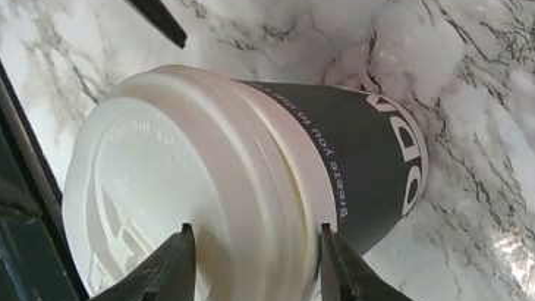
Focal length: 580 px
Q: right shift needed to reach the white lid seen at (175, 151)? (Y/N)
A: N.
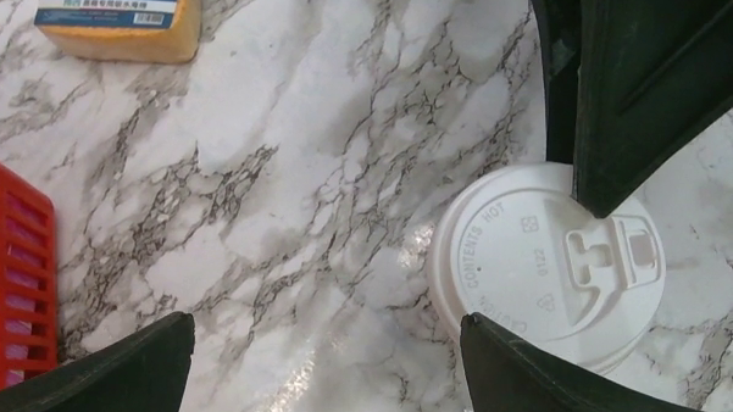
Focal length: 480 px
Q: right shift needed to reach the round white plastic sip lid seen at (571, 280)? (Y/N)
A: Y.
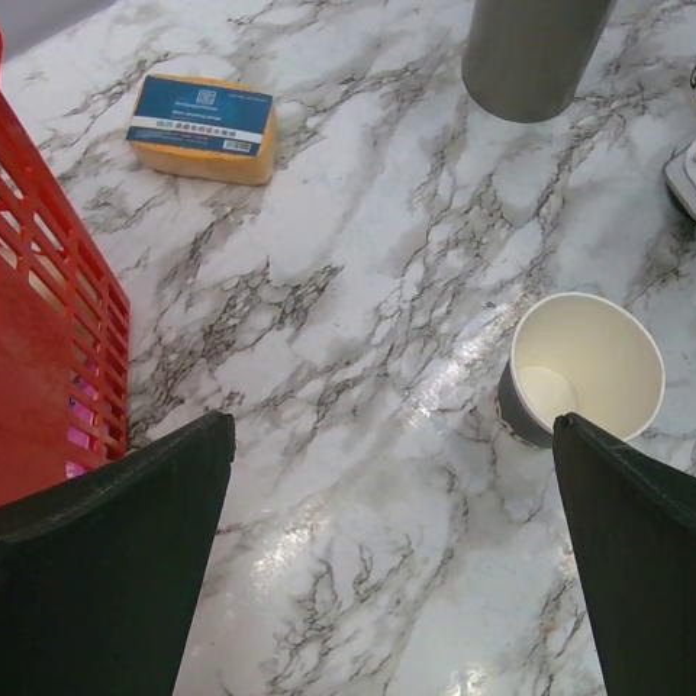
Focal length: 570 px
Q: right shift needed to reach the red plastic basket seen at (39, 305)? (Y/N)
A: N.
